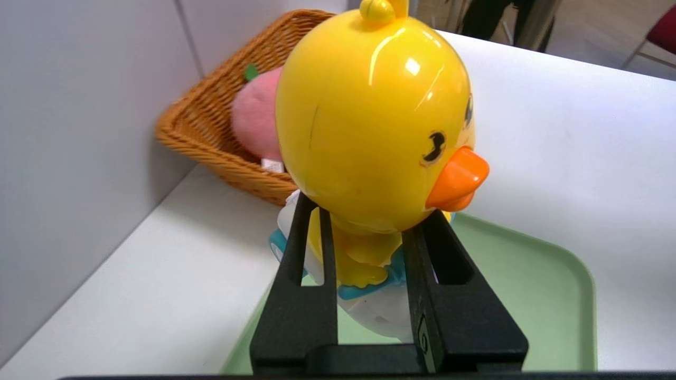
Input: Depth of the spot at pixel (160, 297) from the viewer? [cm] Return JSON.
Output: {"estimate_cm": 32.3}
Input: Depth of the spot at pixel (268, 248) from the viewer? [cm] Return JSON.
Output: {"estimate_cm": 35.1}
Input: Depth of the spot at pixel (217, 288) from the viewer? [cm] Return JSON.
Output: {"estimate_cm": 32.7}
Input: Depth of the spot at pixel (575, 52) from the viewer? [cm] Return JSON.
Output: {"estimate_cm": 168.3}
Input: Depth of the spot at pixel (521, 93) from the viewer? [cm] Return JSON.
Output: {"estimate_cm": 49.8}
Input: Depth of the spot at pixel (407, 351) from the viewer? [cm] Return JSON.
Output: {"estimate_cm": 7.3}
